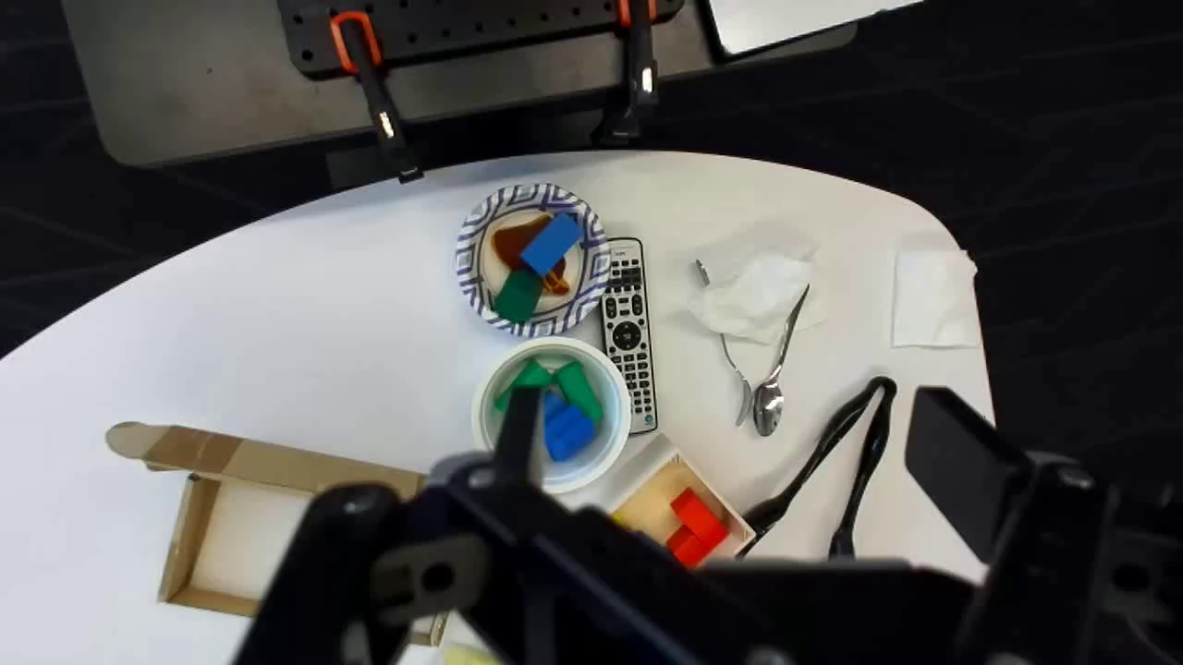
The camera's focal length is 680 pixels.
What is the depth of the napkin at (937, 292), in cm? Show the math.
Real size ≈ 12.7 cm
Edge pixels: (937, 238), (937, 346)
Apparent size = 346 − 238 = 108 px
Depth = focal length × real size ÷ apparent size = 680 × 12.7 ÷ 108 = 80.0 cm
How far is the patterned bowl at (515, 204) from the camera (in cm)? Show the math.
Real size ≈ 15.1 cm
Edge pixels: (456, 260), (609, 260)
Apparent size = 609 − 456 = 153 px
Depth = focal length × real size ÷ apparent size = 680 × 15.1 ÷ 153 = 67.1 cm
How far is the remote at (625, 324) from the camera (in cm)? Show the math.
Real size ≈ 20.7 cm
Edge pixels: (618, 237), (635, 433)
Apparent size = √((635 − 618)² + (433 − 237)²) = 197 px
Depth = focal length × real size ÷ apparent size = 680 × 20.7 ÷ 197 = 71.5 cm
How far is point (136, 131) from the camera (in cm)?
52.7
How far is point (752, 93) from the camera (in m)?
1.49
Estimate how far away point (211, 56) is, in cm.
52.9
